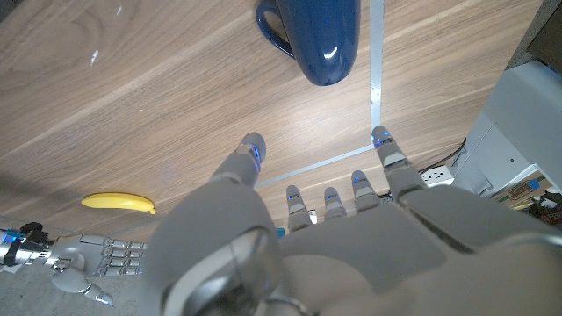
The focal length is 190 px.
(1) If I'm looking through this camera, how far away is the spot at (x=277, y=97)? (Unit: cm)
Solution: 34.8
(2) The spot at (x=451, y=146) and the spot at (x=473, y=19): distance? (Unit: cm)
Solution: 33.4
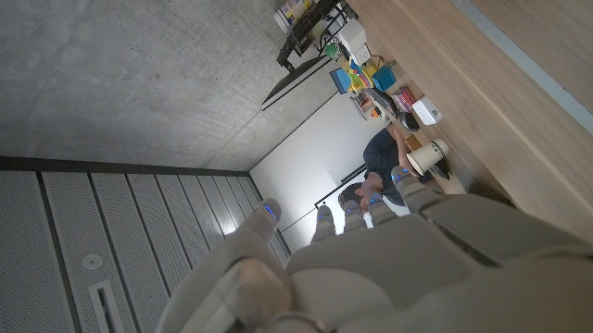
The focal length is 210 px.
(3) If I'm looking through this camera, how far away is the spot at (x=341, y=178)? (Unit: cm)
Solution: 227.8
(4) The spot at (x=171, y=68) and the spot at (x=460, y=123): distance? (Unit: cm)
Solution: 130.5
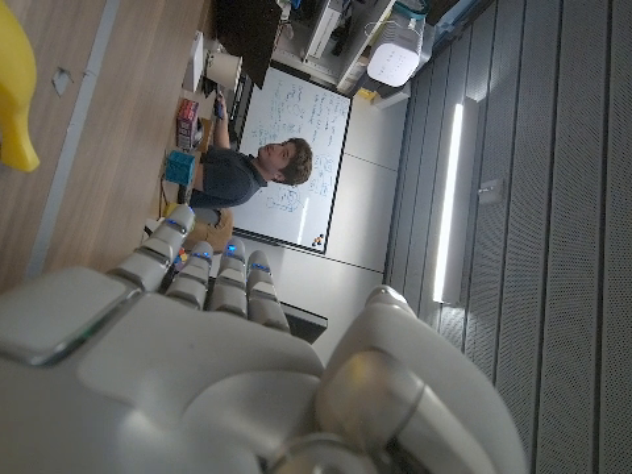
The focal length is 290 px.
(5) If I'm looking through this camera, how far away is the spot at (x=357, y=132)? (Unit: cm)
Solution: 261.0
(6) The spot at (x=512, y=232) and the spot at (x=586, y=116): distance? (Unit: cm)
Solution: 53.9
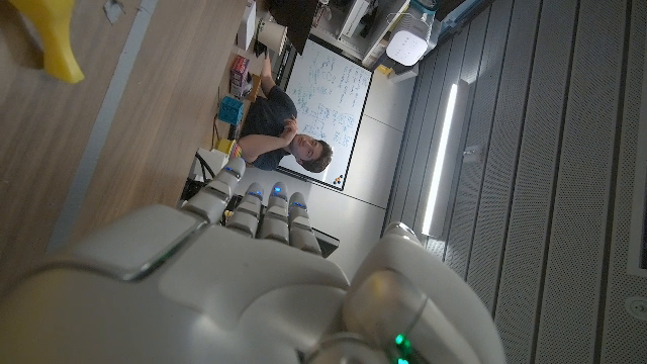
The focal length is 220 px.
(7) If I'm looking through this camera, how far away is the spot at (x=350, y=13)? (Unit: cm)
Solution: 203.2
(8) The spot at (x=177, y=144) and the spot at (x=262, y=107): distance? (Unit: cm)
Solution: 105.8
